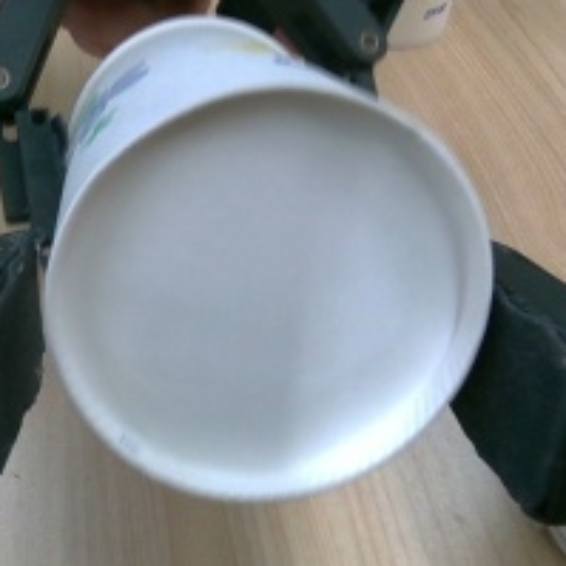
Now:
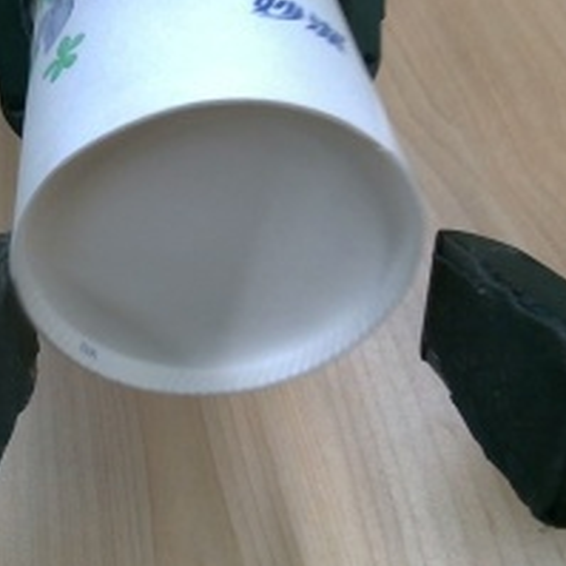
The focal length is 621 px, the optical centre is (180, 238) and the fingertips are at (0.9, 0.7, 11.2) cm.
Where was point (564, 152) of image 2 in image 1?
[563, 251]
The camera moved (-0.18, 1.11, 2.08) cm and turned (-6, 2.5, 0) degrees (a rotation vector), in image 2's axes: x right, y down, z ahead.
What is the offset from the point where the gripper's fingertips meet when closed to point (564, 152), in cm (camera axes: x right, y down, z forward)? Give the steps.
Same point in image 1: (563, 251)
Lens distortion: small
Corrected for the turn = (563, 251) rotated by (6, -2.5, 0) degrees = (528, 186)
Shift in x = 528 - 564 = -36 px
Pixels from centre = 528 - 180 = 348 px
Depth = (focal length · move right - pixels from centre · move ahead) / shift = (621 · (-0.18) - 348 · 2.08) / (-36) = (-111.78 - 723.84) / (-36) = -835.62 / (-36) = 23.2 cm
Right of the camera ≈ 14.5 cm
Down from the camera ≈ -3.3 cm
Offset = (right, down, depth) - fingertips = (14.5, -3.3, 23.2) - (0.9, 0.7, 11.2) = (13.6, -4.0, 12.0) cm
If I closed now, would that point be between the fingertips? no
